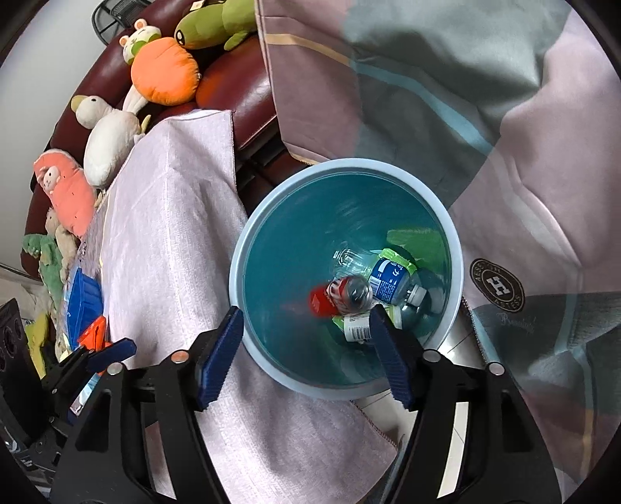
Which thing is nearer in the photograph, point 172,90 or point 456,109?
point 456,109

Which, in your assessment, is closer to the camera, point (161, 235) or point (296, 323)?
point (161, 235)

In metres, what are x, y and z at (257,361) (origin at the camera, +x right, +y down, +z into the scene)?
(-0.048, 0.108, 0.210)

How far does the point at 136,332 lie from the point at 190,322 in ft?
0.384

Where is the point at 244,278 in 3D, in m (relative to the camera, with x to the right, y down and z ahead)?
(-0.071, 0.032, 0.264)

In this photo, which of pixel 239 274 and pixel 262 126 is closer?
pixel 239 274

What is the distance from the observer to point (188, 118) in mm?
437

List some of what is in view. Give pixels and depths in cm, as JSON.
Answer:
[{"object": "bin", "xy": [248, 248], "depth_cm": 27.0}]

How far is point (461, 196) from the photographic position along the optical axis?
0.645ft

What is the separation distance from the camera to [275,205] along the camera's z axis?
271 mm

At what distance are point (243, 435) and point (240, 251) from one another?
190mm

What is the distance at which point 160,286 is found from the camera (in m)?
0.221

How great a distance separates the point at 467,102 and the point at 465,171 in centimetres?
6.8

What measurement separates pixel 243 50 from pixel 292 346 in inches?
29.85

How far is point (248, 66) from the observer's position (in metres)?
0.462

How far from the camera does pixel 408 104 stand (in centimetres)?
17.6

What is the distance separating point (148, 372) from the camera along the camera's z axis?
65 mm

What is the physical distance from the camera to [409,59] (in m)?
0.125
